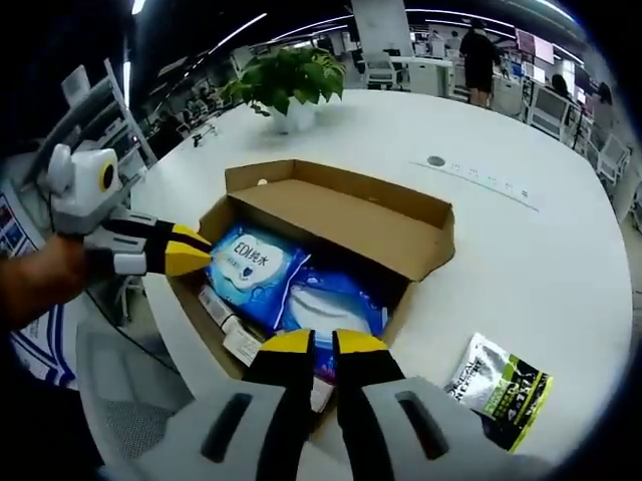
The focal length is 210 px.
farther of the spot at pixel column 279, row 210 and the spot at pixel column 383, row 86 ... spot at pixel column 383, row 86
the spot at pixel column 419, row 342 depth from viewpoint (mm) ... 194
camera range to the spot at pixel column 309, row 88 (mm) ... 488
